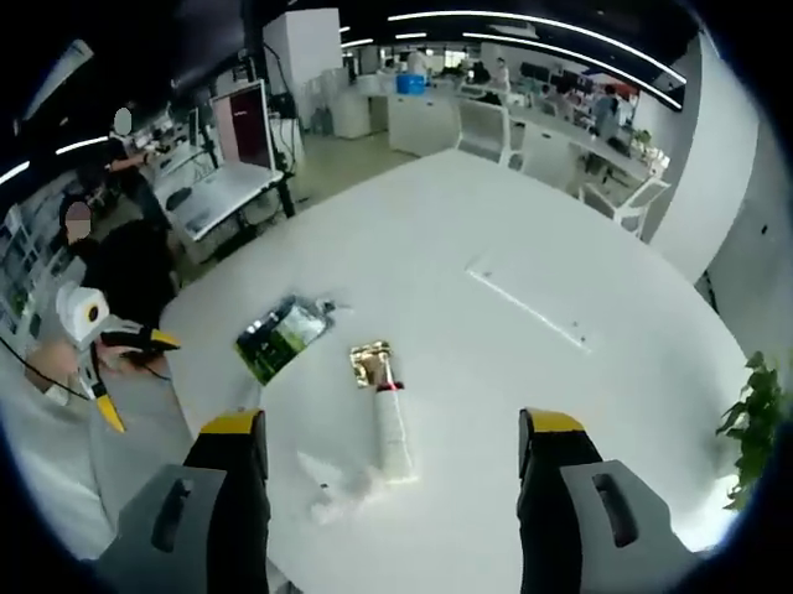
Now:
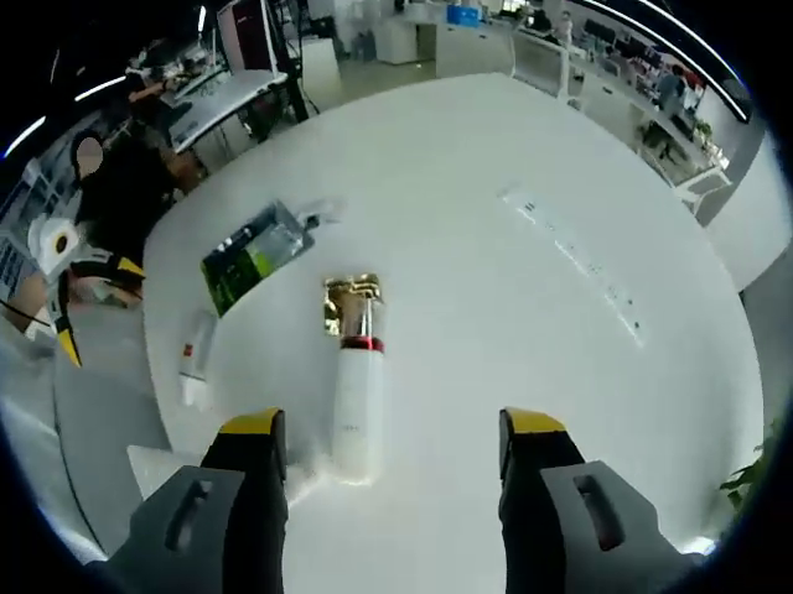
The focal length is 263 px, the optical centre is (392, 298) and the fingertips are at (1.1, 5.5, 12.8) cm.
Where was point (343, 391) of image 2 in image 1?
[381, 421]
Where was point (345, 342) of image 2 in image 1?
[376, 389]
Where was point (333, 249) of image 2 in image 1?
[351, 327]
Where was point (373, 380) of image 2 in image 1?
[402, 411]
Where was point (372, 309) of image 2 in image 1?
[390, 364]
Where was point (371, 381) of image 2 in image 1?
[400, 412]
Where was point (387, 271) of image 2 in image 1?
[395, 339]
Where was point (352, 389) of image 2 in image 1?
[387, 418]
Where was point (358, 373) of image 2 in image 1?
[389, 407]
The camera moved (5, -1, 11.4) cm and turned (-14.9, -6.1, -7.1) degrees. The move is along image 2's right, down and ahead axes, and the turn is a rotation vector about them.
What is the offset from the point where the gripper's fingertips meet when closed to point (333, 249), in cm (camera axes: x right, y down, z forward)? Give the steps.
In image 1: (351, 327)
Lens distortion: small
With the camera's turn undone = (351, 327) rotated by (14.9, 6.1, 7.1) degrees = (380, 255)
Parallax in x = 380 - 333 = 47 px
Pixels from centre = 380 - 392 = -12 px
Depth = (focal length × move right - pixels from centre × move ahead) / parallax = (263 × 5 - (-12) × 11.4) / 47 = (1315 - (-136.8)) / 47 = 1451.8 / 47 = 30.9 cm
Right of the camera ≈ -7.1 cm
Down from the camera ≈ -6.0 cm
From the fingertips = (right, down, depth) - fingertips = (-7.1, -6.0, 30.9) - (1.1, 5.5, 12.8) = (-8.2, -11.5, 18.1) cm
Would closing now pinch that exact spot? no
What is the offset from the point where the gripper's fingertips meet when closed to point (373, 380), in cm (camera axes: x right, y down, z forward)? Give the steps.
In image 1: (402, 411)
Lens distortion: small
With the camera's turn undone = (402, 411) rotated by (14.9, 6.1, 7.1) degrees = (419, 339)
Parallax in x = 419 - 373 = 46 px
Pixels from centre = 419 - 392 = 27 px
Depth = (focal length × move right - pixels from centre × move ahead) / parallax = (263 × 5 - 27 × 11.4) / 46 = (1315 - 307.8) / 46 = 1007.2 / 46 = 21.9 cm
Right of the camera ≈ -1.6 cm
Down from the camera ≈ 7.2 cm
From the fingertips = (right, down, depth) - fingertips = (-1.6, 7.2, 21.9) - (1.1, 5.5, 12.8) = (-2.7, 1.7, 9.1) cm
Would closing now pinch that exact spot? no
